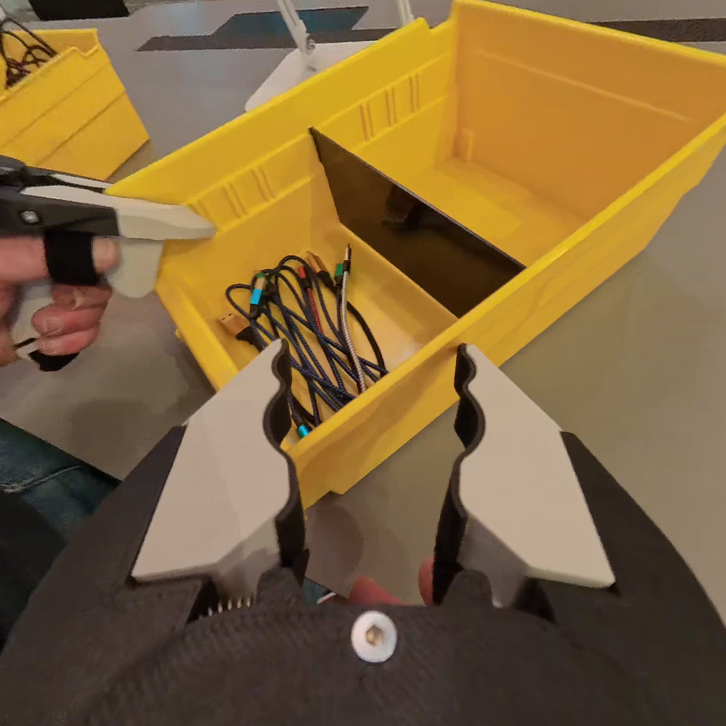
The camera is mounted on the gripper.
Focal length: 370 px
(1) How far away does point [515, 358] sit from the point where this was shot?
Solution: 234 millimeters
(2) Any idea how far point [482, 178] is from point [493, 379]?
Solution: 272 millimeters
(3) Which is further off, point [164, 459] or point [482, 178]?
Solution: point [482, 178]
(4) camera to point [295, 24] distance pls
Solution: 468 millimeters
